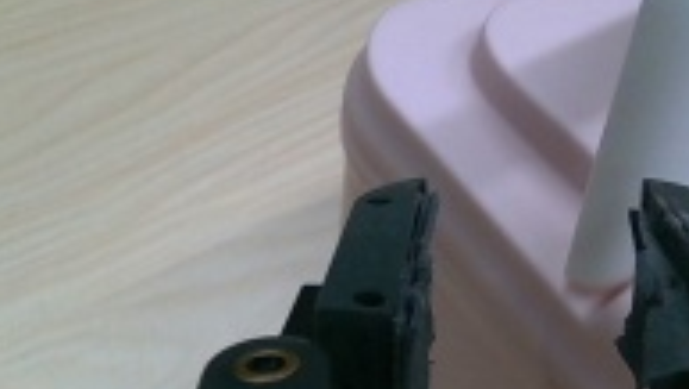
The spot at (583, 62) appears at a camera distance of 15.8 centimeters.
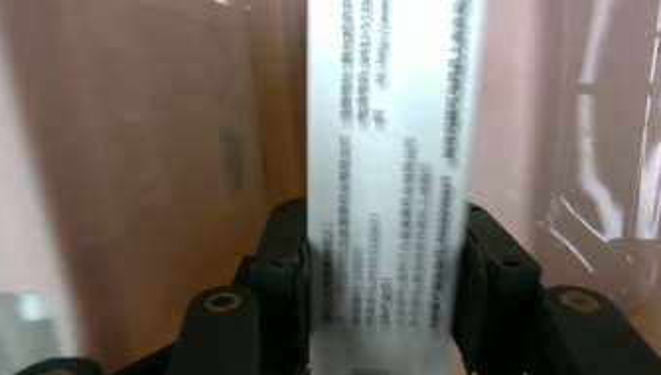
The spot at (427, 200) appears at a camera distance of 7.2 centimeters.
